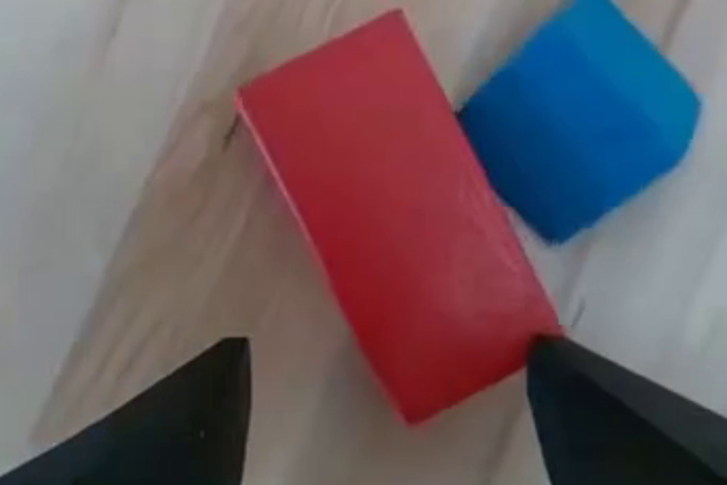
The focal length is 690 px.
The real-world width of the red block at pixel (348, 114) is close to 28 millimetres.
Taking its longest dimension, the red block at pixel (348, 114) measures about 58 millimetres.
